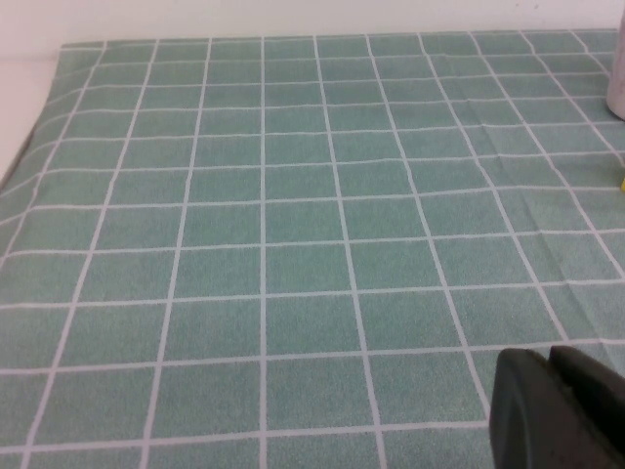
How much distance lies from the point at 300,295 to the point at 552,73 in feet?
1.105

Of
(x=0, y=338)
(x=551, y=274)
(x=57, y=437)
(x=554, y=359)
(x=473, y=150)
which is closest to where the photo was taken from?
(x=554, y=359)

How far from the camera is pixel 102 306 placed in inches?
12.02

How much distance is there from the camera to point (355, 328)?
0.294 metres

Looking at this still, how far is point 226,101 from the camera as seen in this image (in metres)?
0.475

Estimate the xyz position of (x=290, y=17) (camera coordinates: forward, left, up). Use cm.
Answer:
(56.4, 2.3, 21.2)

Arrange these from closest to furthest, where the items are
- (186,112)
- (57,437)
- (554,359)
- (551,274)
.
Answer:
(554,359)
(57,437)
(551,274)
(186,112)

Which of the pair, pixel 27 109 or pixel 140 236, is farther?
pixel 27 109

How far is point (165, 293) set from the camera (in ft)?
1.023

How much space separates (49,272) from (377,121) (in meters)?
0.253

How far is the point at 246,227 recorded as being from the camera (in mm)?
354

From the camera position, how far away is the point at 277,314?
301 mm

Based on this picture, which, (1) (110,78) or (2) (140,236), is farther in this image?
(1) (110,78)

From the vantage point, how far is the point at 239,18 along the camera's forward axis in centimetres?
56.3

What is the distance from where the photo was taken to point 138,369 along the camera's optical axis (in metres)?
0.275

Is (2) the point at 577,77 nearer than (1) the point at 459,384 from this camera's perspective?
No

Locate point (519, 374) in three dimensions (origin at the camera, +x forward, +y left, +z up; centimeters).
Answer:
(10.1, -3.5, -2.3)

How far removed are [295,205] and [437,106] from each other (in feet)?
0.550

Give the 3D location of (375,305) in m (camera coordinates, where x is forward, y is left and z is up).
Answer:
(0.306, -0.031, -0.033)

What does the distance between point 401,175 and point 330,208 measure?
0.197 feet

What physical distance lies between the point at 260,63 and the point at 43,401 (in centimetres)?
35.5

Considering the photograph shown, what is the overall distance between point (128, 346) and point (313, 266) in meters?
0.105

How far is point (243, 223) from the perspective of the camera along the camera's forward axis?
0.357m
